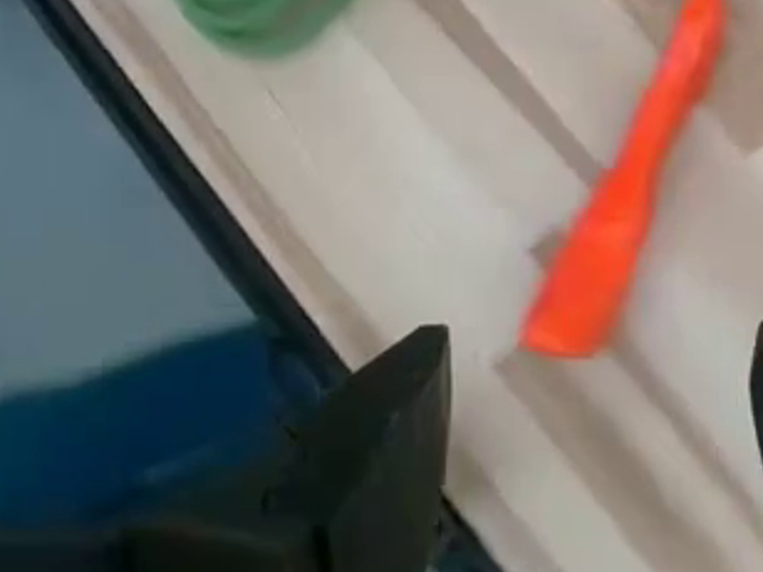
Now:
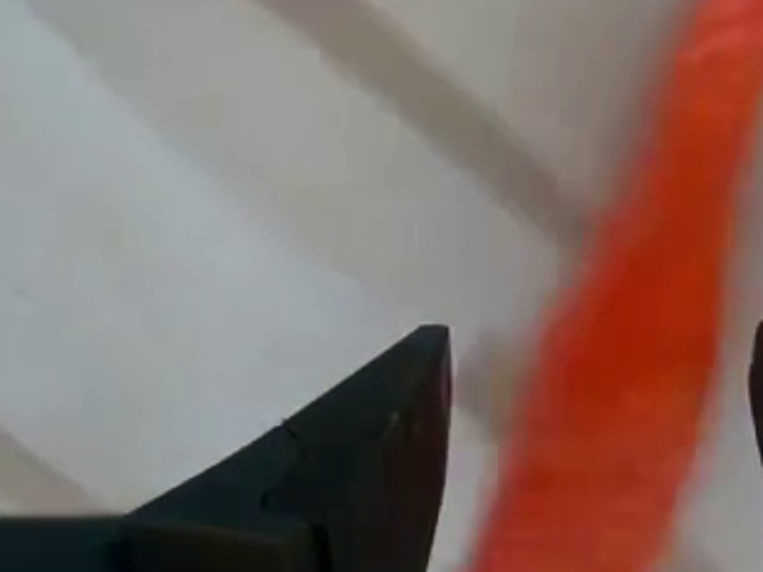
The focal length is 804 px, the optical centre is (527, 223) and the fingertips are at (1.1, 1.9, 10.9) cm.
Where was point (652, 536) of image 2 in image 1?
[613, 312]
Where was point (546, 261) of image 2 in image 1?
[579, 191]
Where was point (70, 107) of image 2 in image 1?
[383, 104]
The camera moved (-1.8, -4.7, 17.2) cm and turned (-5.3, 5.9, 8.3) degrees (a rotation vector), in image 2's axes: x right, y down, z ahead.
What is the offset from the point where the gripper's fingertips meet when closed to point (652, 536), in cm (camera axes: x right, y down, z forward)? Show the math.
In image 1: (613, 312)
Lens distortion: small
With the camera's turn undone = (613, 312) rotated by (5.3, -5.9, -8.3) degrees = (536, 230)
Disparity in y = 230 - 536 = -306 px
Pixels from centre = 230 - 223 = 7 px
Depth = (focal length * move down - pixels from centre * move ahead) / disparity = (804 * (-4.7) - 7 * 17.2) / (-306) = (-3778.8 - 120.4) / (-306) = -3899.2 / (-306) = 12.7 cm
Right of the camera = (x - centre x) * depth / focal length = (652 - 527) * 12.7 / 804 = 2.0 cm
Down from the camera = (y - centre y) * depth / focal length = (536 - 223) * 12.7 / 804 = 4.9 cm
Offset = (right, down, depth) - fingertips = (2.0, 4.9, 12.7) - (1.1, 1.9, 10.9) = (0.9, 3.0, 1.8) cm
Would closing now pinch that exact spot? no
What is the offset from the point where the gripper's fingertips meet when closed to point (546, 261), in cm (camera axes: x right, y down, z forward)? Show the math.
In image 1: (579, 191)
Lens distortion: small
With the camera's turn undone = (579, 191) rotated by (5.3, -5.9, -8.3) degrees = (486, 115)
Disparity in y = 115 - 261 = -146 px
Pixels from centre = 115 - 223 = -108 px
Depth = (focal length * move down - pixels from centre * move ahead) / disparity = (804 * (-4.7) - (-108) * 17.2) / (-146) = (-3778.8 - (-1857.6)) / (-146) = -1921.2 / (-146) = 13.2 cm
Right of the camera = (x - centre x) * depth / focal length = (546 - 527) * 13.2 / 804 = 0.3 cm
Down from the camera = (y - centre y) * depth / focal length = (261 - 223) * 13.2 / 804 = 0.6 cm
Offset = (right, down, depth) - fingertips = (0.3, 0.6, 13.2) - (1.1, 1.9, 10.9) = (-0.8, -1.3, 2.3) cm
Would closing now pinch that exact spot? no
